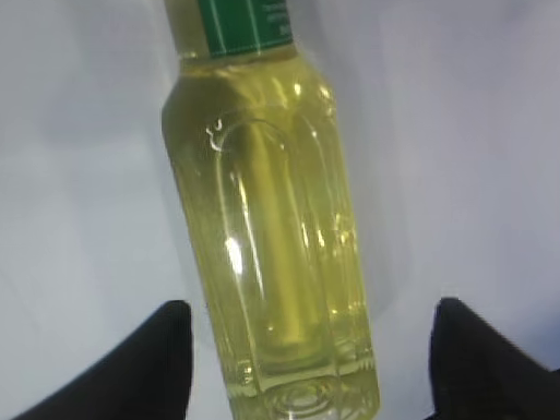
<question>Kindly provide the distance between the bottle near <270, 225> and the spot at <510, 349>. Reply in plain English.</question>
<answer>The real-world distance between the bottle near <270, 225> and the spot at <510, 349> is approximately 10.3 cm.</answer>
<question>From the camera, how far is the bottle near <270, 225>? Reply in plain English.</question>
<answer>The camera is separated from the bottle near <270, 225> by 18.6 cm.</answer>
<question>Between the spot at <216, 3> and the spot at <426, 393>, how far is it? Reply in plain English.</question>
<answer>The segment joining the spot at <426, 393> and the spot at <216, 3> has a length of 22.2 cm.</answer>
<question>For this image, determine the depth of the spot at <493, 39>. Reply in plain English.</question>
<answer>From the viewpoint of this photo, the spot at <493, 39> is 22.7 cm away.</answer>
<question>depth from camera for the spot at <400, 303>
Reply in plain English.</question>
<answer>The spot at <400, 303> lies at roughly 26.7 cm from the camera.</answer>
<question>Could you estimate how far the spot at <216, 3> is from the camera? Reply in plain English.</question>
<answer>Judging by eye, the spot at <216, 3> is 17.1 cm from the camera.</answer>
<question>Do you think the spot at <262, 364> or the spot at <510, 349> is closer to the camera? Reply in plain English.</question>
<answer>Between the spot at <262, 364> and the spot at <510, 349>, the lens is nearest to the spot at <510, 349>.</answer>
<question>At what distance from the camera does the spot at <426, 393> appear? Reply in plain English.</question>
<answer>From the lens, the spot at <426, 393> is about 28.6 cm away.</answer>
